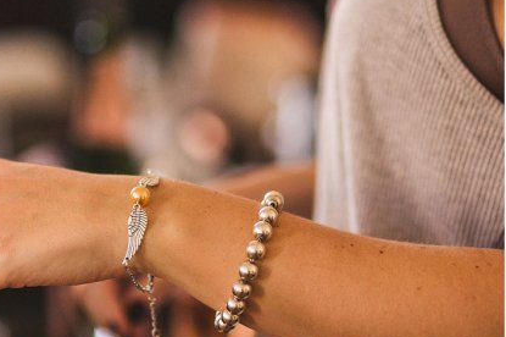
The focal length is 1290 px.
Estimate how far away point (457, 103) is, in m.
0.723
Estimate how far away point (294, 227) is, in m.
0.634
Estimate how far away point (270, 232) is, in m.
0.622
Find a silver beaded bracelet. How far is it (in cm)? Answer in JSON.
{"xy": [250, 264], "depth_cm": 61.6}
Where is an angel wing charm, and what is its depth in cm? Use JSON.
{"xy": [135, 231], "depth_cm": 63.1}
